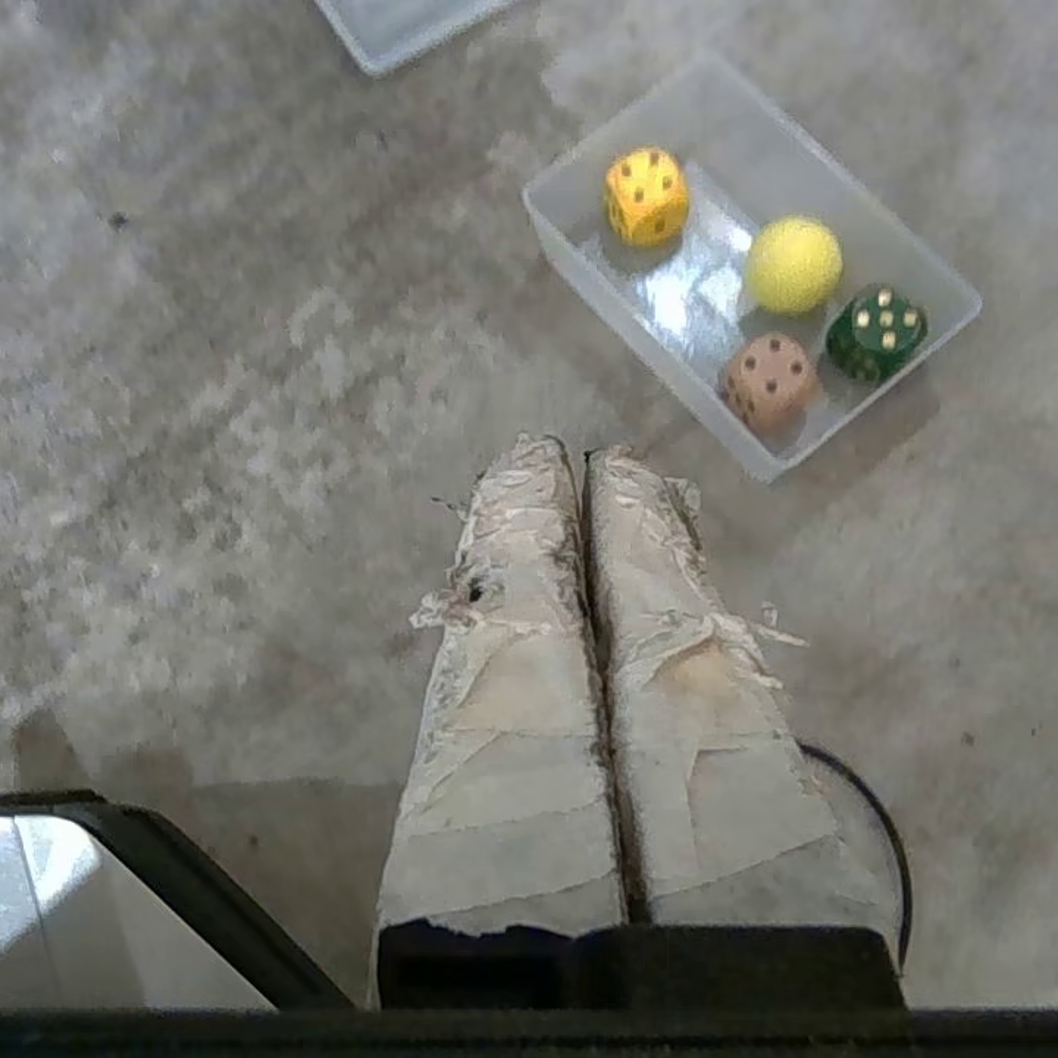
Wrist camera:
**What distance separates the yellow die at pixel 647,196 from the tennis ball, in mm? Return JSON.**
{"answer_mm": 114}

**What distance separates the dark green die at pixel 877,334 from the pinkish-brown die at pixel 767,382, in mm? Return JSON.**
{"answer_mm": 82}

**The dark green die at pixel 877,334 width, in mm? Return JSON.**
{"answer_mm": 56}

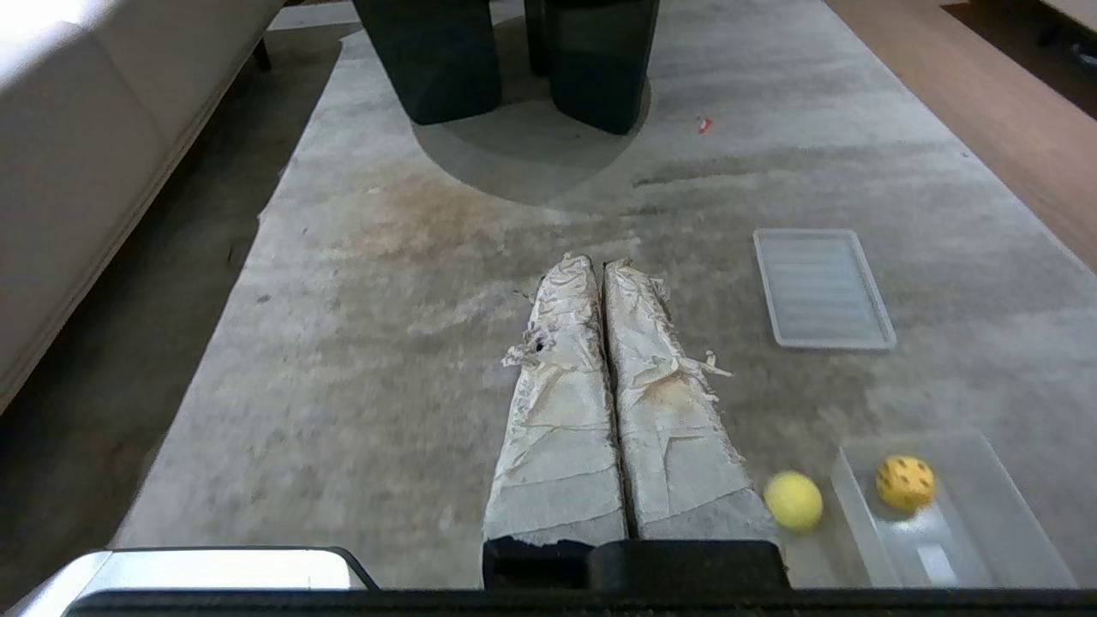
**What distance separates the flat ribbed translucent panel from the yellow die, in mm? Return JSON.**
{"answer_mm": 375}

**The flat ribbed translucent panel width, in mm? Return JSON.**
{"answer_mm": 187}

